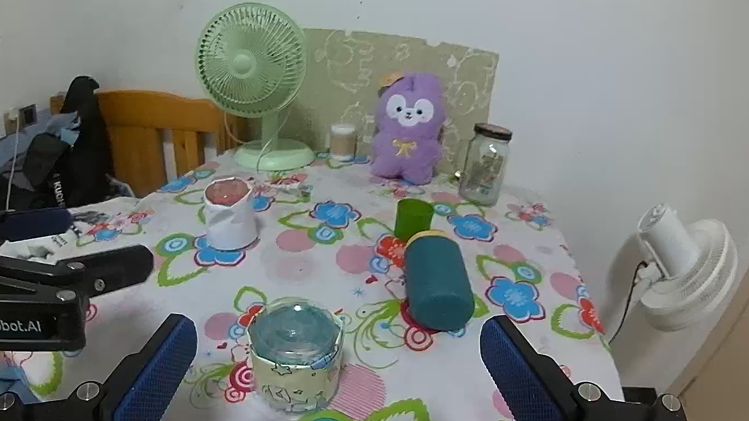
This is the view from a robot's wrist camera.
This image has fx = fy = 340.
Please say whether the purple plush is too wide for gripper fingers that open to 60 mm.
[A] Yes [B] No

A

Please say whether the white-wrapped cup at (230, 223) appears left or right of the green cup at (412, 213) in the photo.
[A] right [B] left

B

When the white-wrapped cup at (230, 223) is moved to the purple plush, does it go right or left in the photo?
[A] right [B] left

A

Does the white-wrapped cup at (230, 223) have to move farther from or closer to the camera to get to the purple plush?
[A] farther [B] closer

A

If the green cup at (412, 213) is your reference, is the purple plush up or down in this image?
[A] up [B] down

A

